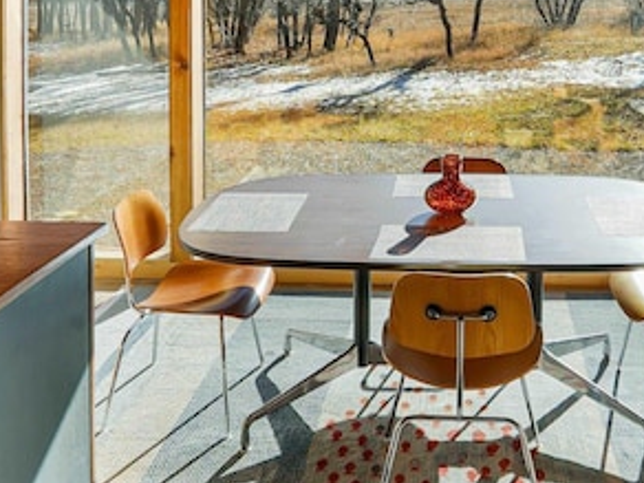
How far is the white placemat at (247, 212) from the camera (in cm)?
308.8
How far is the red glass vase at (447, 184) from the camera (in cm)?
304.9
